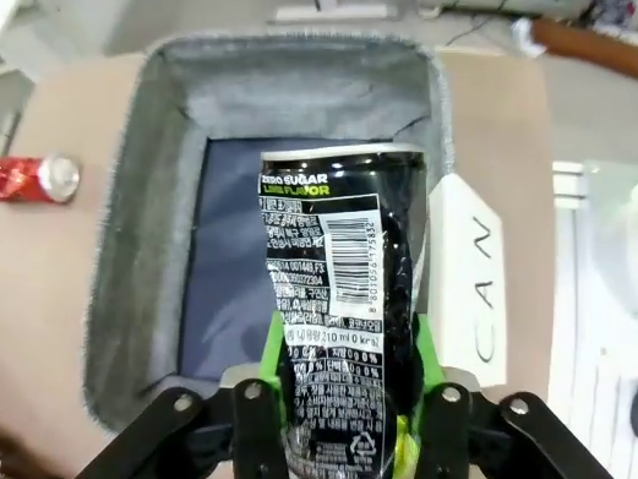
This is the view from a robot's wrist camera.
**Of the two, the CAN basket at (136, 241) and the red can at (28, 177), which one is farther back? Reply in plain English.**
The red can is farther.

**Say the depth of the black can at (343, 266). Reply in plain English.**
The depth is 11.9 cm.

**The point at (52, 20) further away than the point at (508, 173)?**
yes

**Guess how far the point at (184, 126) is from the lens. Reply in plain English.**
Maybe 36.6 cm.

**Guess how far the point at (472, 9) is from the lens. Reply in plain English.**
Its depth is about 129.8 cm.

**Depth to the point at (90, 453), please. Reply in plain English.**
Approximately 32.8 cm.

